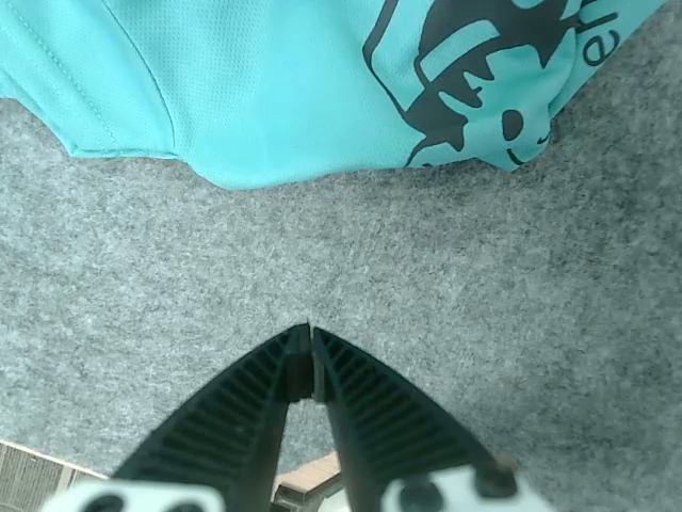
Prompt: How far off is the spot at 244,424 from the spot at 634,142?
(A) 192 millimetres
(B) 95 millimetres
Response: (A) 192 millimetres

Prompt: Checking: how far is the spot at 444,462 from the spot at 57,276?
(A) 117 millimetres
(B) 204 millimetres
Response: (B) 204 millimetres

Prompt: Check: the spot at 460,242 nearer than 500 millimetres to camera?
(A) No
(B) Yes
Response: (B) Yes

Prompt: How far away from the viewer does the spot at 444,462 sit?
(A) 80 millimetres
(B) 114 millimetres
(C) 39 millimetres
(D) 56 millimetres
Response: (A) 80 millimetres

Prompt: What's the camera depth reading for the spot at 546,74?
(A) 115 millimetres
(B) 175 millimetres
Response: (B) 175 millimetres

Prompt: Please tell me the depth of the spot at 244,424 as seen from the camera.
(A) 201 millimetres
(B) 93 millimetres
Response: (B) 93 millimetres

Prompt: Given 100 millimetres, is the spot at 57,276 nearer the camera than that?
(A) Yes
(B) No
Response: (B) No

